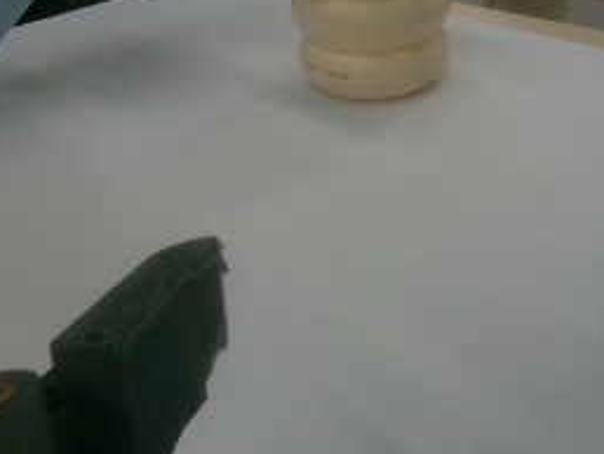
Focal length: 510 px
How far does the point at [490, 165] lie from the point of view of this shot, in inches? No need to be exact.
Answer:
roughly 10 in
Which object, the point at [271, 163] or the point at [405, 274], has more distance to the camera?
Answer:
the point at [271, 163]
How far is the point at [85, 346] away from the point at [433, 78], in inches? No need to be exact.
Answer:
roughly 12 in
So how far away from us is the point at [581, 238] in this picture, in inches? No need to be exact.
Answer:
roughly 8 in
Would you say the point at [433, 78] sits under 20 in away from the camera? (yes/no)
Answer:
yes
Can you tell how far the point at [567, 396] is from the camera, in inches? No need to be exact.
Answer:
roughly 6 in
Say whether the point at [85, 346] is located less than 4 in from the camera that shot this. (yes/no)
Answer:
yes
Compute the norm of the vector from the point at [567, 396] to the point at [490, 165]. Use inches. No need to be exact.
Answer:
roughly 5 in
